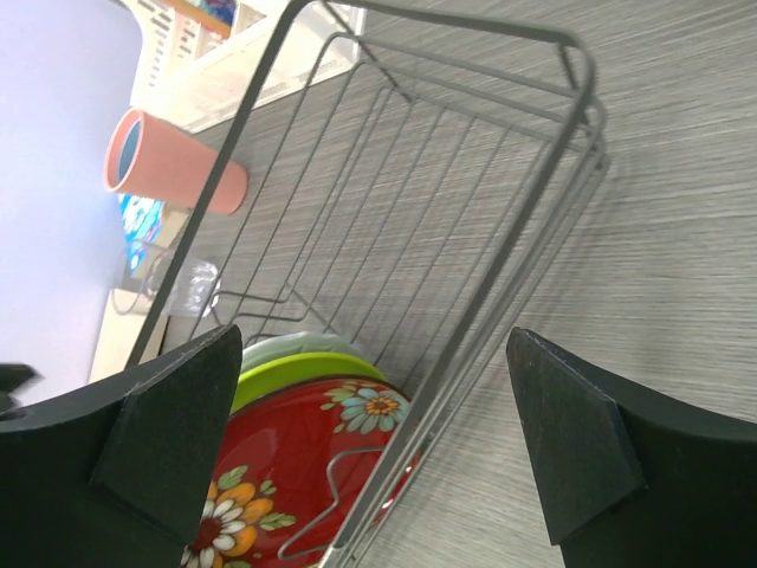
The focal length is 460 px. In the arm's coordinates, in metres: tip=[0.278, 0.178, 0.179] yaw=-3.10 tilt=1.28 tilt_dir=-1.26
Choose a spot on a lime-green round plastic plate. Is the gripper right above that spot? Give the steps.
Lime-green round plastic plate: at (285, 372)
Spot straight below the gripper: (461, 358)
Offset right in the picture ~ -0.109 m
Offset up in the picture ~ 0.002 m
Picture right, in the arm's axes = (cos(yaw), sin(yaw)) = (cos(-3.10), sin(-3.10)) = (-0.999, -0.042)
Picture up, in the arm's axes = (-sin(yaw), cos(yaw)) = (0.042, -0.999)
Move = offset right * picture right + offset up * picture up = -0.109 * (-0.999, -0.042) + 0.002 * (0.042, -0.999) = (0.109, 0.003) m
Target = tip + move = (0.278, 0.178) + (0.109, 0.003) = (0.387, 0.181) m
Length of the move = sqrt(0.109**2 + 0.003**2) = 0.109 m
Lined up (within 0.02 m)? 0.109 >= 0.02, so no
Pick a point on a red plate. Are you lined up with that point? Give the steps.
Red plate: at (269, 496)
Spot straight below the gripper: (461, 358)
Offset right in the picture ~ -0.148 m
Offset up in the picture ~ -0.067 m
Picture right, in the arm's axes = (cos(yaw), sin(yaw)) = (cos(-3.10), sin(-3.10)) = (-0.999, -0.042)
Picture up, in the arm's axes = (-sin(yaw), cos(yaw)) = (0.042, -0.999)
Move = offset right * picture right + offset up * picture up = -0.148 * (-0.999, -0.042) + (-0.067) * (0.042, -0.999) = (0.145, 0.073) m
Target = tip + move = (0.278, 0.178) + (0.145, 0.073) = (0.423, 0.251) m
Length of the move = sqrt(0.145**2 + 0.073**2) = 0.162 m
Lined up (within 0.02 m)? 0.162 >= 0.02, so no
